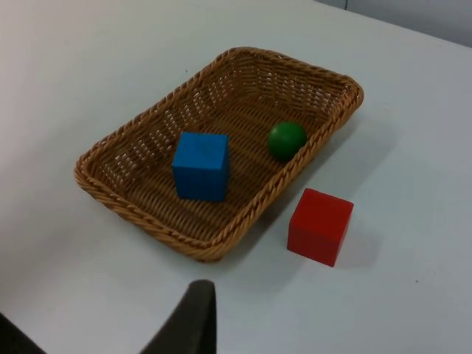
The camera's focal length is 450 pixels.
Operator: Sliding the camera sideways to get the red cube seen at 320,219 out of the shot quickest, which way should it move, left or right?
Robot: Left
Operator: Which side of the image centre has room free of the red cube seen at 320,219, right or left?
Robot: Left
Operator: Along the image's horizontal, which way should someone push the blue cube seen at 200,164 to move it toward the green ball, left or right?
Robot: Right
Operator: A mislabeled point sits on the green ball although it was supposed to mark the blue cube seen at 200,164. Is the mistake an offset to the left or right?
Robot: Right
Operator: Placing ten identical items end to end, which would make the longer row: ten of the red cube seen at 320,219 or the wicker basket seen at 253,88?
Robot: The wicker basket
Operator: Suppose the blue cube seen at 200,164 exactly fills one box and the wicker basket seen at 253,88 exactly fills another. Which box holds the wicker basket seen at 253,88, the smaller box or the bigger box?
Robot: The bigger box
